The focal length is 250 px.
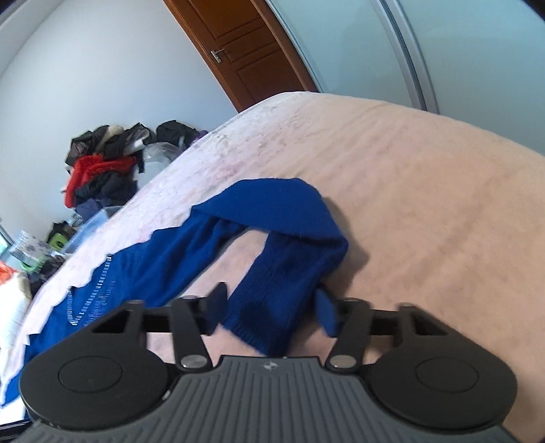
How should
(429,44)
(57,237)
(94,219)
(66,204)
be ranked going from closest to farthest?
(429,44)
(94,219)
(66,204)
(57,237)

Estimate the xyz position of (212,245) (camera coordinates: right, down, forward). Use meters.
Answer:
(-0.050, 0.016, 0.221)

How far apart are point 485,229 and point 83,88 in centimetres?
281.3

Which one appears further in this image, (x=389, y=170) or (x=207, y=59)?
(x=207, y=59)

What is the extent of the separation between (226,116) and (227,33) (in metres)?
0.845

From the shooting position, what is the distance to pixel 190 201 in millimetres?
352

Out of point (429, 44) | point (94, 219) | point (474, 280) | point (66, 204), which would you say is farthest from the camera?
point (66, 204)

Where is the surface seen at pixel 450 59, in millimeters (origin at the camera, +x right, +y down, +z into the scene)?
(418, -390, 370)

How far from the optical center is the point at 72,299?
36.3cm

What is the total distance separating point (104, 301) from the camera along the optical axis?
0.937 feet

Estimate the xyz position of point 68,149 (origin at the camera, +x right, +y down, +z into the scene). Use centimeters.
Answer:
(-205.5, -80.3, 188.1)

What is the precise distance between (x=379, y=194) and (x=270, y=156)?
0.576ft

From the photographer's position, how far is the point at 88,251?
22.00 inches

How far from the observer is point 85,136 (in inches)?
61.44

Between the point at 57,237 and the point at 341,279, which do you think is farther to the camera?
the point at 57,237

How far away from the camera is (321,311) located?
108mm

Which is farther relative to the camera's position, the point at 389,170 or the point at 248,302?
the point at 389,170

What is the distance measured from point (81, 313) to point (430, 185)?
0.466m

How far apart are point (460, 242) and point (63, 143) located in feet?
9.626

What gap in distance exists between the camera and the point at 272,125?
40.3cm

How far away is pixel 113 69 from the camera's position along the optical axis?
66.40 inches

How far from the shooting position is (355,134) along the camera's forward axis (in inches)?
9.44

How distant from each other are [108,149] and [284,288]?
6.918ft
